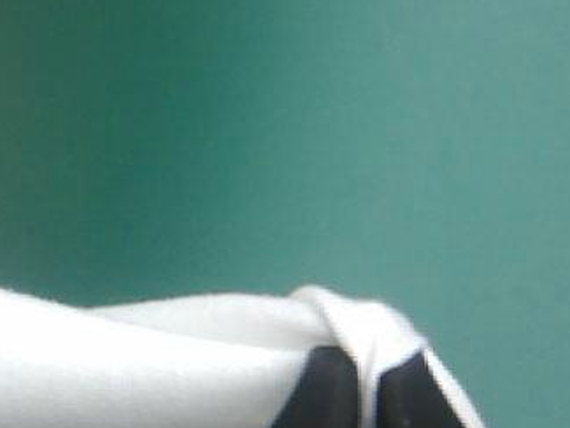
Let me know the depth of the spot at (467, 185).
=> 491 millimeters
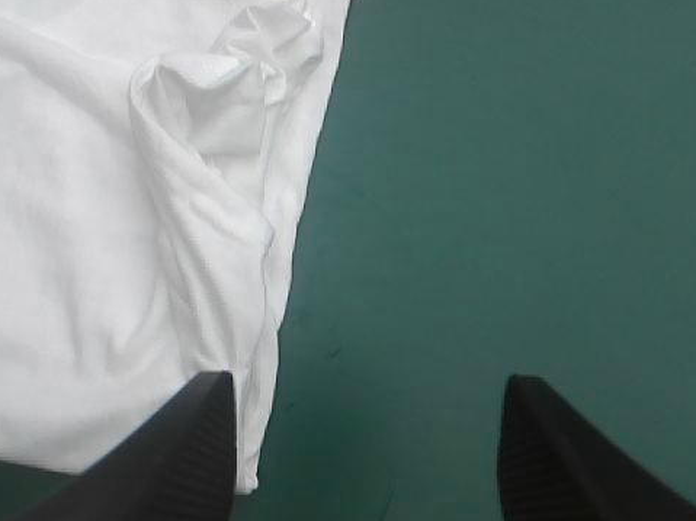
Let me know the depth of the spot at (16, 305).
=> 328 millimeters
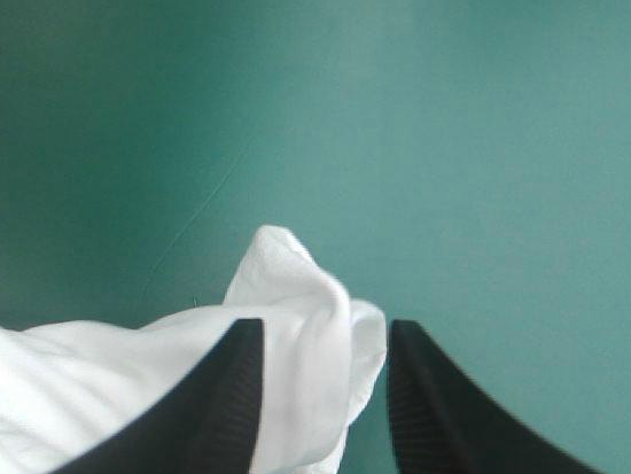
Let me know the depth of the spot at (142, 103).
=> 276 millimeters
